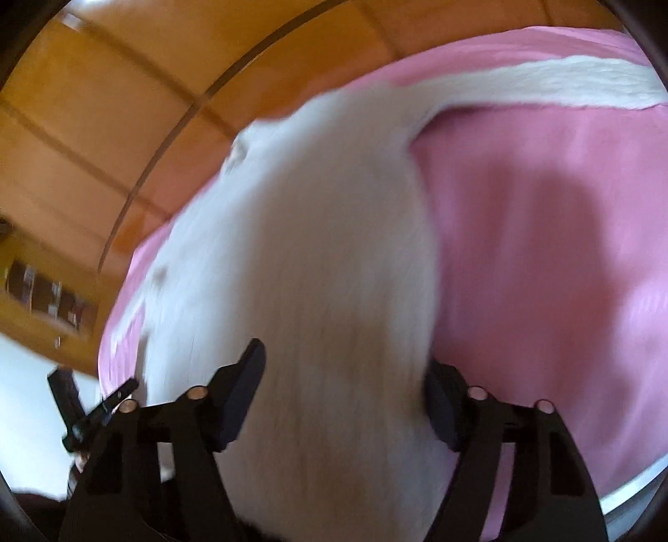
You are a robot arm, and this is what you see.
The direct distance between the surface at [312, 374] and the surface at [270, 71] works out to 53.4cm.
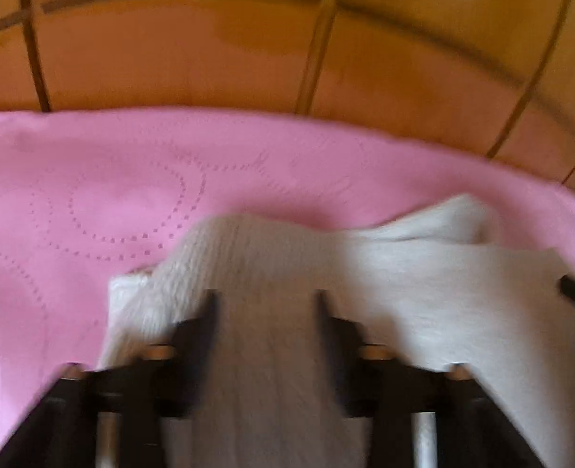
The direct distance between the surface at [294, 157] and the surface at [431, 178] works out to 18.6cm.
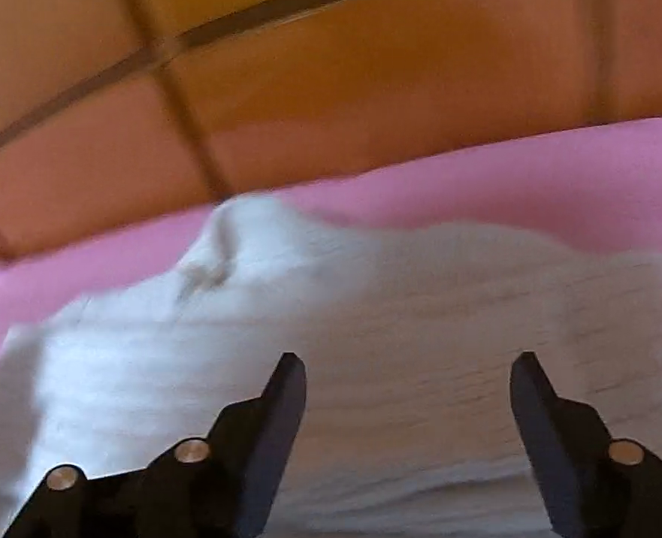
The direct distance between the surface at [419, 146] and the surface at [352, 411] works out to 29.0cm.
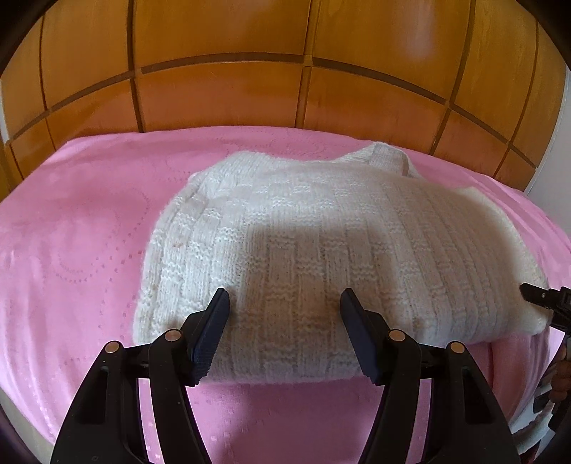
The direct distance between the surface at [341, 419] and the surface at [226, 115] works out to 53.6cm.
